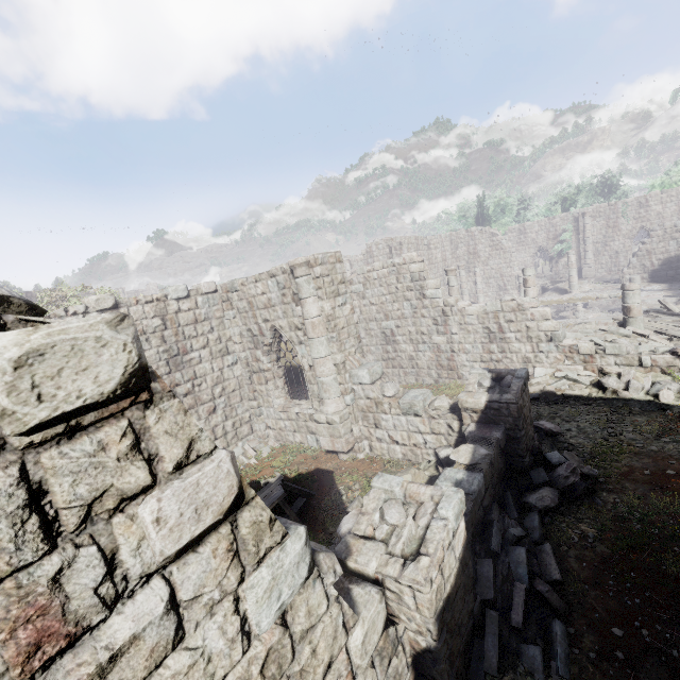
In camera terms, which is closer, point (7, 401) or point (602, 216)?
point (7, 401)

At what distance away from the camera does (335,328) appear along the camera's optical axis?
10.2 meters

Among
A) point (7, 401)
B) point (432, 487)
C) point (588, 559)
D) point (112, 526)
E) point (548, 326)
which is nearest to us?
point (7, 401)

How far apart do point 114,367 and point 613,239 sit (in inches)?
1691

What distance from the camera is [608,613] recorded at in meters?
4.90

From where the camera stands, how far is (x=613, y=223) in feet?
107

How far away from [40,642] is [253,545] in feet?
3.83

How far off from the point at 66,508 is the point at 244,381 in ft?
39.7

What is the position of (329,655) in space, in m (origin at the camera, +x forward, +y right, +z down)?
(3.01, -0.09, 2.79)

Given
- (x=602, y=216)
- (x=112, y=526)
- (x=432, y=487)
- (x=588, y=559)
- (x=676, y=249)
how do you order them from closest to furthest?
1. (x=112, y=526)
2. (x=432, y=487)
3. (x=588, y=559)
4. (x=676, y=249)
5. (x=602, y=216)

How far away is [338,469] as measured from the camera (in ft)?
34.6

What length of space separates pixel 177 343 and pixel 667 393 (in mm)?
15134

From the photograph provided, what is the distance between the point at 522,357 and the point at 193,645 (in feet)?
45.9

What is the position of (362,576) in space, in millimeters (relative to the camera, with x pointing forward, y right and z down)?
(4238, 285, 2947)

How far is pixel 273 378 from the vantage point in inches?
510

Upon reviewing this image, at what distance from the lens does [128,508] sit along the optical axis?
181 centimetres

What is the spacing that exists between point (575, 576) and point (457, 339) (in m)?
10.2

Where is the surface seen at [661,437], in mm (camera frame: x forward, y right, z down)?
(8461, 7998, 2419)

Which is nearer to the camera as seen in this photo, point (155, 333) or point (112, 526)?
point (112, 526)

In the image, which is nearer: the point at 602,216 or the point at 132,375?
the point at 132,375

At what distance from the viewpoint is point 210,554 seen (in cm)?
217

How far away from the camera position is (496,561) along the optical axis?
5.74 metres

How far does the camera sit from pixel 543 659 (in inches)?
178
